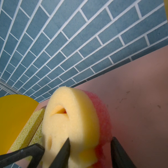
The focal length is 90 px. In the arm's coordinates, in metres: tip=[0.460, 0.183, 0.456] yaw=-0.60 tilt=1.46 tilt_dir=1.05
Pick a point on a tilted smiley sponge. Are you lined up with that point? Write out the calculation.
Tilted smiley sponge: at (70, 119)
Going straight down, the gripper lands at: (89, 142)
Gap right in the image: about 0.004 m
Gap up in the image: about 0.005 m
Image right, in the arm's axes = (cos(yaw), sin(yaw)) = (cos(-0.60), sin(-0.60)) = (0.825, -0.565)
Image up, in the arm's axes = (-sin(yaw), cos(yaw)) = (0.565, 0.825)
Move = gap right * image right + gap up * image up = 0.004 * (0.825, -0.565) + 0.005 * (0.565, 0.825) = (0.006, 0.002) m
Goal = tip + move = (0.460, 0.183) + (0.006, 0.002) = (0.466, 0.185) m
Distance to move = sqrt(0.006^2 + 0.002^2) = 0.006 m
Lined up (within 0.02 m)? 0.006 < 0.02, so yes
